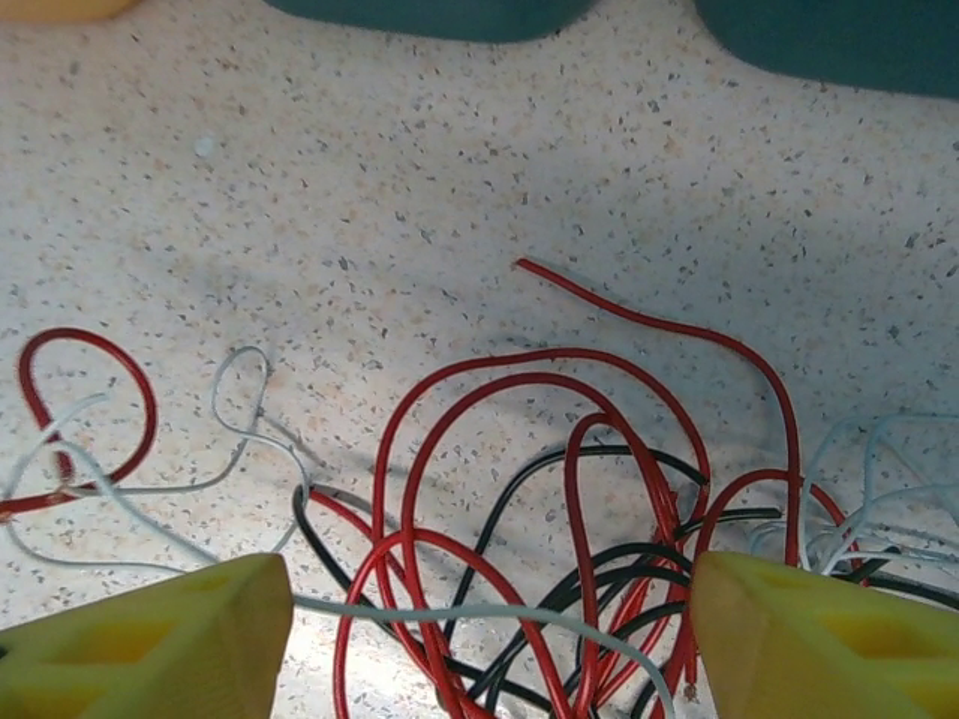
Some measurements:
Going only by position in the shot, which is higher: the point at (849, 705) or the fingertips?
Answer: In the shot, the fingertips appear higher than the point at (849, 705).
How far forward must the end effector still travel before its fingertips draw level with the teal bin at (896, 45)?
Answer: Roughly 121 millimeters ahead of the tips.
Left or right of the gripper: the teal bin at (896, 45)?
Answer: For the teal bin at (896, 45), it's right.
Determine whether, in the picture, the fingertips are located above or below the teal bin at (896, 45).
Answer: The fingertips appear below the teal bin at (896, 45) in the picture.
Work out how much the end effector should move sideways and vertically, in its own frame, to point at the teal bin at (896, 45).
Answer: Move 116 millimeters right and 81 millimeters up.
